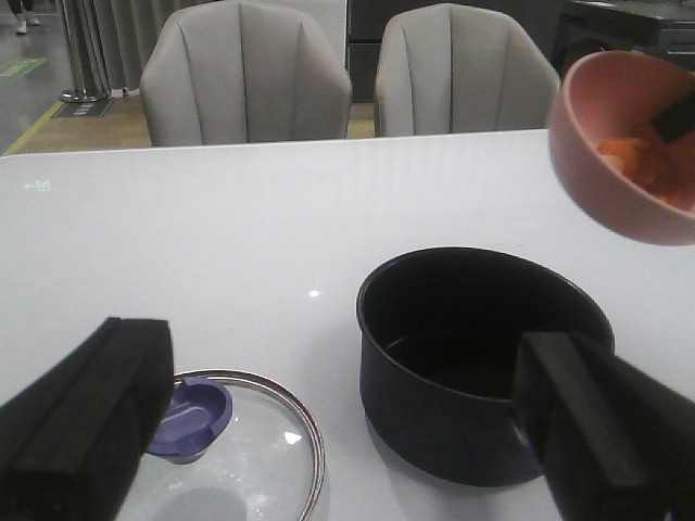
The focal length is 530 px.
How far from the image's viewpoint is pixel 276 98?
1317 mm

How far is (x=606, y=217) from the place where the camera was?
0.29m

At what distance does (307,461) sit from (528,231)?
1.355 ft

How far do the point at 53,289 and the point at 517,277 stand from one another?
436 mm

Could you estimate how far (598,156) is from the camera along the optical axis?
27.1 cm

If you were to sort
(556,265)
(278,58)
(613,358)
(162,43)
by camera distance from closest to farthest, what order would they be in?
(613,358), (556,265), (162,43), (278,58)

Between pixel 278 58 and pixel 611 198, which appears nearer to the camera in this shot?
pixel 611 198

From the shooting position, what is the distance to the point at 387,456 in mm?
367

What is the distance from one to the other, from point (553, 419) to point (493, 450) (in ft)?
0.83

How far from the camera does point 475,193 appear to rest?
744 mm

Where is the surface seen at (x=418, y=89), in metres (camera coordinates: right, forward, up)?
(0.177, 1.346, 0.371)

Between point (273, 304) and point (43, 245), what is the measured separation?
0.28m

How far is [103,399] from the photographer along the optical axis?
0.245 feet

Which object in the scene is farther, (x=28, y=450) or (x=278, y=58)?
(x=278, y=58)

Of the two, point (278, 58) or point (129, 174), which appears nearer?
point (129, 174)

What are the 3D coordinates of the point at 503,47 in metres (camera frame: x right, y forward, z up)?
(0.392, 1.357, 0.479)

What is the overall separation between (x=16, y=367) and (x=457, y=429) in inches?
13.90

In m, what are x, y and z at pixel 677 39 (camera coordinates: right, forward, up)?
(1.117, 1.822, 0.669)

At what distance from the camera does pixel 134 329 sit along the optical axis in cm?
9.0

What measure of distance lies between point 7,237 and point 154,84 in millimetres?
650

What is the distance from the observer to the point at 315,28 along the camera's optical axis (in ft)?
4.24

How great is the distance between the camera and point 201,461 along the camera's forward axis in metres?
0.36

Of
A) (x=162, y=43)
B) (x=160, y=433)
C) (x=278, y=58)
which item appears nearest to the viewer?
(x=160, y=433)
